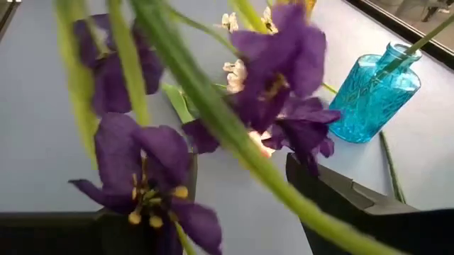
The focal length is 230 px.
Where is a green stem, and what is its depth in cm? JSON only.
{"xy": [179, 15], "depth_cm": 45.1}
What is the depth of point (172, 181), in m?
0.076
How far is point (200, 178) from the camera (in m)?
0.227
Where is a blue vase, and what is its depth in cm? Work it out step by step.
Position in the image: (372, 95)
Endpoints: (352, 68), (397, 111)
Apparent size = √((397 − 352)² + (111 − 68)²) = 62 px
Actual size ≈ 6.4 cm
Depth = focal length × actual size / apparent size = 230 × 6.4 / 62 = 23.7 cm
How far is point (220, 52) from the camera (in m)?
0.379
